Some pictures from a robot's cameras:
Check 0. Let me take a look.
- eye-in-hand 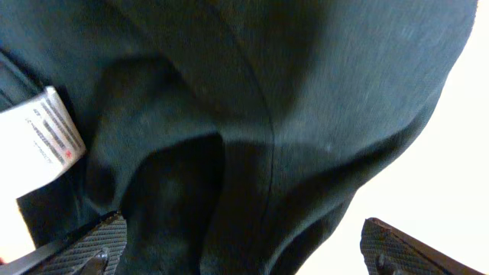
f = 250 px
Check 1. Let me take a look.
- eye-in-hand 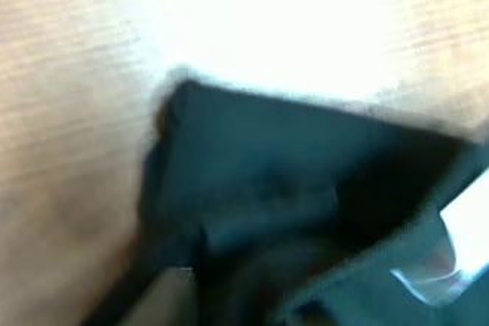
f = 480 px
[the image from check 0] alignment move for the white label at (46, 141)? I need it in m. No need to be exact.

0.07 meters left; 0.03 meters up

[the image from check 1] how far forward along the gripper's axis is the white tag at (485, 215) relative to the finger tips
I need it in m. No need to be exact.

0.07 meters

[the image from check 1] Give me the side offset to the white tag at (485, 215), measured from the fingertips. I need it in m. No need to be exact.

0.09 meters right

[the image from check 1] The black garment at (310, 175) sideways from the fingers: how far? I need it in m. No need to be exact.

0.03 meters right

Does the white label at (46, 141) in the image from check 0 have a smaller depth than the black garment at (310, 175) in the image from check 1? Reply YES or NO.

YES

